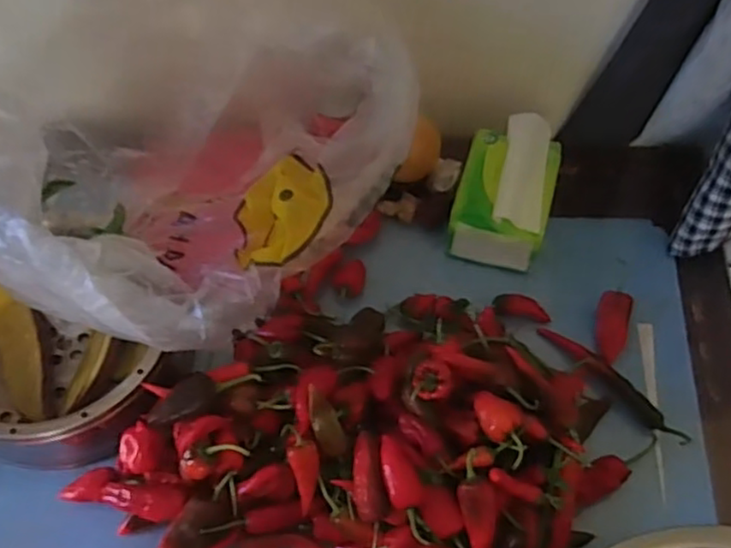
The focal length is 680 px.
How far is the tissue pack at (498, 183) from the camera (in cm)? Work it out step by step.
Opposite edges: (526, 113), (486, 265)
Actual span: about 16.9 cm
Span in pixels = sqrt((526 - 486)^2 + (265 - 113)^2) = 157 px
Distance from the camera = focal length * actual span / span in pixels = 680 * 16.9 / 157 = 73.2 cm
